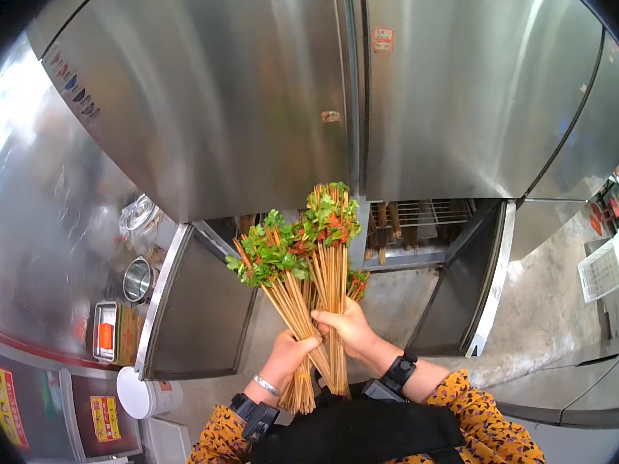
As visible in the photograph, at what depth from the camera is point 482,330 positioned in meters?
0.437

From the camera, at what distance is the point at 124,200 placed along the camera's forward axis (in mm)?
1488

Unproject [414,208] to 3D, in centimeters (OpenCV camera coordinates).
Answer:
(52.4, -12.2, 110.7)

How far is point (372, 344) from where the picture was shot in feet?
1.078

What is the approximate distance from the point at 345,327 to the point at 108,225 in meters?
1.960

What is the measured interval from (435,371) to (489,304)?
1.070ft

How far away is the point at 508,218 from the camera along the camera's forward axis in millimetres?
564

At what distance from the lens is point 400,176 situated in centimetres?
100.6

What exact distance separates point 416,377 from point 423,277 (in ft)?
4.042

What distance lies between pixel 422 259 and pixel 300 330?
1.078 meters

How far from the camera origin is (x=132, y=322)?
119.6cm

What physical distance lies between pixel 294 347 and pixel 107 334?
1.493m

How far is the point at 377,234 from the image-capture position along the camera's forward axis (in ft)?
4.145

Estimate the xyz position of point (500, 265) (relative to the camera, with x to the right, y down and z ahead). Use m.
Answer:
(0.534, 0.087, 0.502)

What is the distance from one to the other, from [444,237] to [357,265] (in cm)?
57.0

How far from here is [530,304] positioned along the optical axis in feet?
3.491

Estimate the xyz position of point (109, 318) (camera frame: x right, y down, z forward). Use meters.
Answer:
(-1.326, 0.539, 1.068)

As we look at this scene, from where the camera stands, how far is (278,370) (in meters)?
0.332
